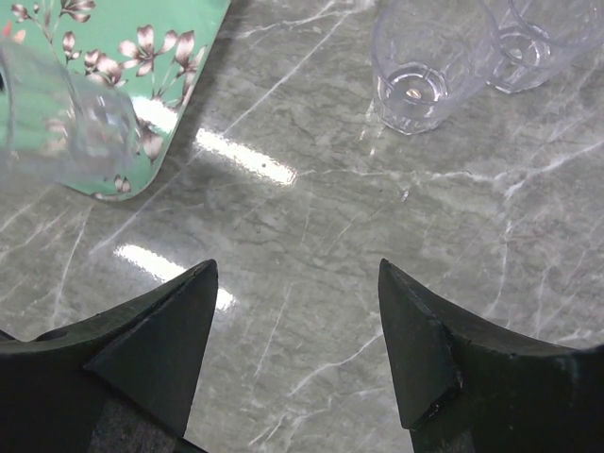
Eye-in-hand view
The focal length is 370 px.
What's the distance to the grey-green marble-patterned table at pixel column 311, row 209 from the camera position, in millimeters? around 332 millimeters
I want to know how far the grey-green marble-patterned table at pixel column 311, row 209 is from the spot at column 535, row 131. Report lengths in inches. around 8 inches
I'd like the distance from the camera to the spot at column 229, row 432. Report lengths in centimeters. around 32 centimeters
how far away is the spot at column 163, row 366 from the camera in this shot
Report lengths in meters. around 0.10 meters
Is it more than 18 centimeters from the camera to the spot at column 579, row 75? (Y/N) Y
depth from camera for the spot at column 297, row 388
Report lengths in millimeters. around 321 millimeters
